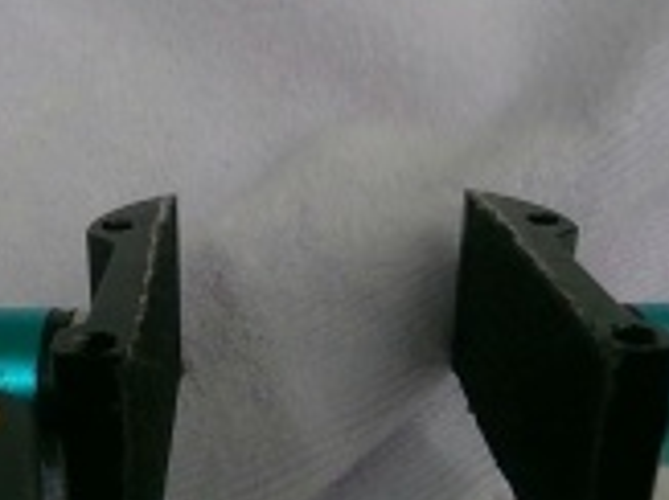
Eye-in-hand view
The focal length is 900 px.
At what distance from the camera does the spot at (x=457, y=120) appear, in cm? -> Around 13.4 cm
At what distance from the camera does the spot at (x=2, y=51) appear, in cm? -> Around 14.4 cm
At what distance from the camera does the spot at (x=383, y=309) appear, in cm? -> Around 11.1 cm
